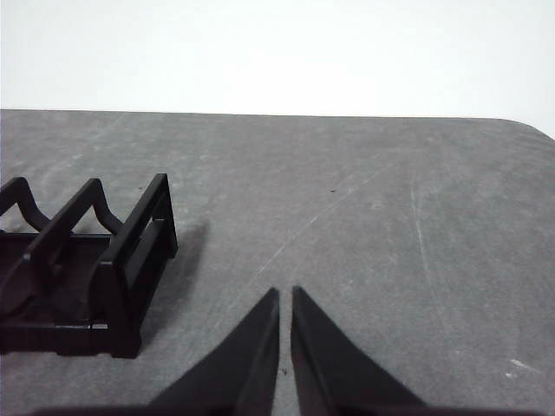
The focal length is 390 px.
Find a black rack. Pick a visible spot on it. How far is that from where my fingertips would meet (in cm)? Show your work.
Where the fingertips would meet: pixel (287, 300), depth ≈ 12.3 cm
Black rack: pixel (62, 303), depth ≈ 25.0 cm
Ahead = object depth − fingertip depth = 25.0 − 12.3 = 12.7 cm
Right of the fingertips ≈ -14.2 cm
Down from the fingertips ≈ 3.2 cm
Straight-line distance = √(ahead² + right² + down²) = √(12.7² + (-14.2)² + 3.2²) = 19.3 cm
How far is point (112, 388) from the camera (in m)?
0.24
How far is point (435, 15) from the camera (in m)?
0.64
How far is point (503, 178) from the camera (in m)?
0.51
